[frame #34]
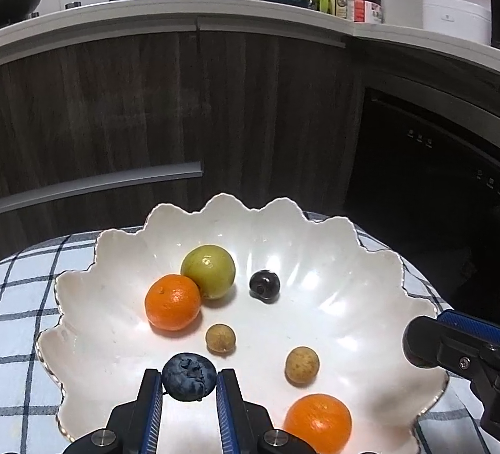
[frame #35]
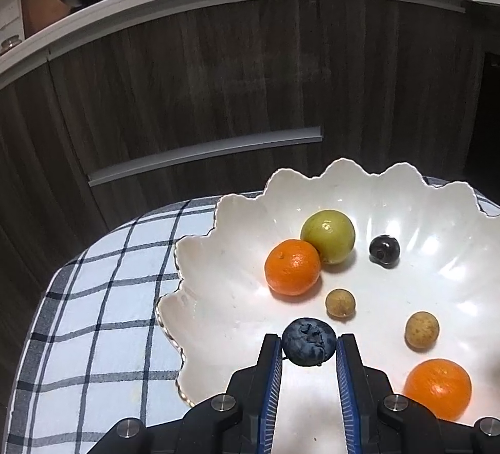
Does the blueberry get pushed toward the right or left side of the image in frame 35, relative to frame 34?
Right

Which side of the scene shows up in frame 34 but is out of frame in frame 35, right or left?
Right

